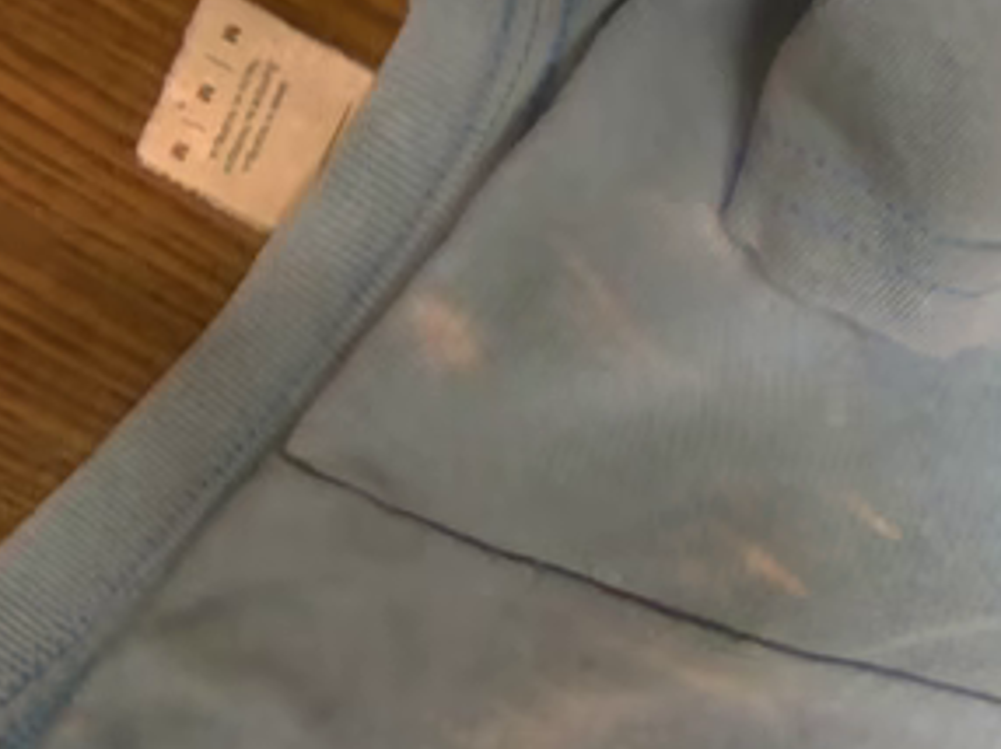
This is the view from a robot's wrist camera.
What horizontal direction, left or right, takes the white tag to the cloth @ <932, 442> in this picture?
=> Right
Starting from the white tag, which way in the image do you go to reach the cloth @ <932, 442>: up or down?
=> Down
So the gripper opens to 1.1 centimetres. Is the white tag narrow enough for it?
=> No
